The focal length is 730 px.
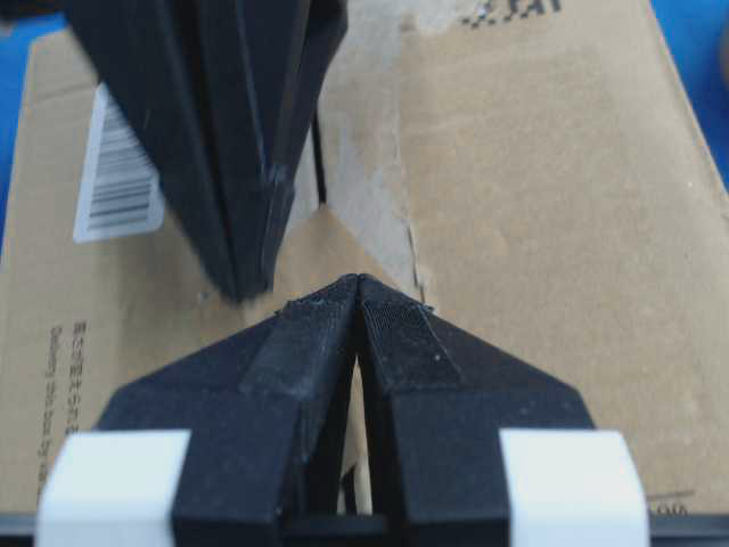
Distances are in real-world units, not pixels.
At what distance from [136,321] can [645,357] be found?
0.375ft

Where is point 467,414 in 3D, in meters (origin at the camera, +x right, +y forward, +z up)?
(0.011, 0.070, -0.014)

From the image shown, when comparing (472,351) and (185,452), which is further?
(472,351)

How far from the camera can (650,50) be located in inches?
7.05

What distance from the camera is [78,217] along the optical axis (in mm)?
195

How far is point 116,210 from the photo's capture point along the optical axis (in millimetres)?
193

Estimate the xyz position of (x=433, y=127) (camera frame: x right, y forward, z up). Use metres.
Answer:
(0.020, 0.181, 0.035)

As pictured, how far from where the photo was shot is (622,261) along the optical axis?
0.153 m

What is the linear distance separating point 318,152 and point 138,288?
0.057 metres

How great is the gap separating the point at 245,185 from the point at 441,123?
70 millimetres

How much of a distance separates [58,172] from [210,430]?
16.1cm

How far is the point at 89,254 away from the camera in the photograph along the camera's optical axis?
0.188 m

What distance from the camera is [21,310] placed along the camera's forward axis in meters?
0.185

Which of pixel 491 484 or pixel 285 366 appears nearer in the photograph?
pixel 491 484

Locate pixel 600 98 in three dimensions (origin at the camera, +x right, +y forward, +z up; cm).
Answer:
(6.0, 17.5, 4.1)

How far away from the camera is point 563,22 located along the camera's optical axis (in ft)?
0.619

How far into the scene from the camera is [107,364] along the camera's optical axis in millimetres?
170

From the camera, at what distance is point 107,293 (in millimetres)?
180

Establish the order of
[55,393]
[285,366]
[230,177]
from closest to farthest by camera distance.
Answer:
[285,366], [230,177], [55,393]

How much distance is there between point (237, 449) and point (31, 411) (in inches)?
4.85

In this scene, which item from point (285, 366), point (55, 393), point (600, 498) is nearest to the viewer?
point (600, 498)

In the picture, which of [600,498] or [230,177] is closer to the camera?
[600,498]

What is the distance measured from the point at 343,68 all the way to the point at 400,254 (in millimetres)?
62
